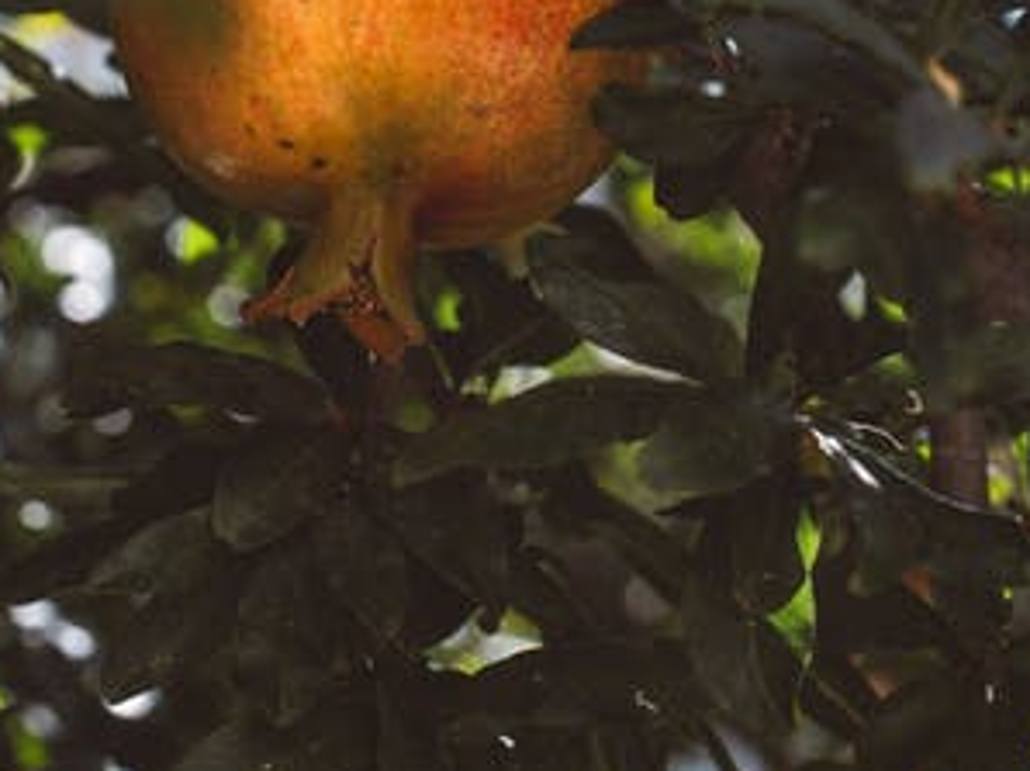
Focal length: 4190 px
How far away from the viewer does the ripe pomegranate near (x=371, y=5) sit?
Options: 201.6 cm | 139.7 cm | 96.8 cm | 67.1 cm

67.1 cm

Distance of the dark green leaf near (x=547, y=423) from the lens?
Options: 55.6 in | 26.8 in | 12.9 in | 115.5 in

26.8 in

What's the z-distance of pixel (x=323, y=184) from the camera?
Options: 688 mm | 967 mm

688 mm

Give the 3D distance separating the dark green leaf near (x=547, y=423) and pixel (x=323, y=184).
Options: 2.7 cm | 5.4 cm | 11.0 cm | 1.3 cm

5.4 cm

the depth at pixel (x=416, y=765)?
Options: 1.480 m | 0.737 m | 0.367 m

0.737 m

